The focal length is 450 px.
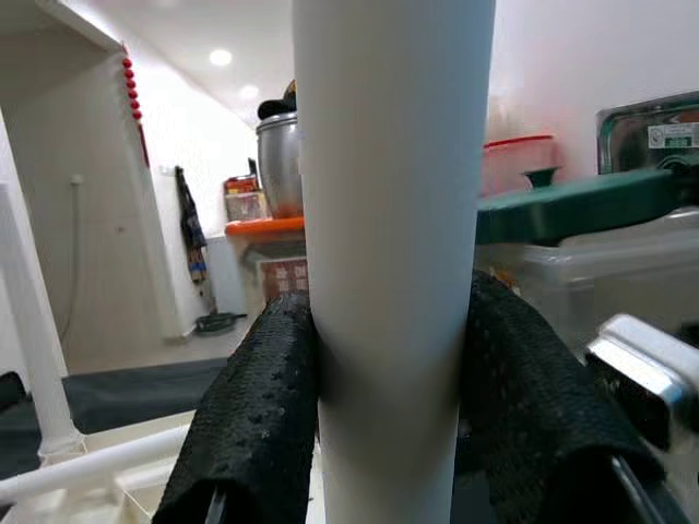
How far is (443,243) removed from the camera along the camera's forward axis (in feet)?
0.227

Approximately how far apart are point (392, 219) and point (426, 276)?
0.035 ft

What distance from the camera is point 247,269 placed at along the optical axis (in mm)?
1036

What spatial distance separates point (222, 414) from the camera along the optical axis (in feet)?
0.192

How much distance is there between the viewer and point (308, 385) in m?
0.070

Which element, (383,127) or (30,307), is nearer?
(383,127)

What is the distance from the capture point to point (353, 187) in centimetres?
6.7

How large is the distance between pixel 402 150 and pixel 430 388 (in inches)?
1.63

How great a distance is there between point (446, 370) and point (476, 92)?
0.151 ft

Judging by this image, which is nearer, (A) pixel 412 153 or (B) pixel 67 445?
(A) pixel 412 153

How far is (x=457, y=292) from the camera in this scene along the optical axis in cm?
7.4

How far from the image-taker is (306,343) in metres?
0.074

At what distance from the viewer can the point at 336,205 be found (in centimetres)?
6.9

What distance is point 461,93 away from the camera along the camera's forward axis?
6.3 centimetres

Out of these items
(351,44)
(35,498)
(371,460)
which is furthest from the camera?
(35,498)

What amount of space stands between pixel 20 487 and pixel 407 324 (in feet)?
2.094

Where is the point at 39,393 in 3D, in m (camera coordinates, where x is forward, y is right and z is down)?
(0.606, -0.428, 0.182)

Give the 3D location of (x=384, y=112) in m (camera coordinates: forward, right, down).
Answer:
(0.062, 0.005, -0.021)

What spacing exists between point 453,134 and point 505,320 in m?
0.031

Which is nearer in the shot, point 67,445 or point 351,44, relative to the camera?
point 351,44

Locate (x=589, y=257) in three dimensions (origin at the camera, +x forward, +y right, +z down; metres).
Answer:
(0.523, 0.279, -0.004)

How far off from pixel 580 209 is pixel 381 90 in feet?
1.971

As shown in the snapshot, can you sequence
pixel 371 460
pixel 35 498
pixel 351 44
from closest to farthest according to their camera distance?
1. pixel 351 44
2. pixel 371 460
3. pixel 35 498
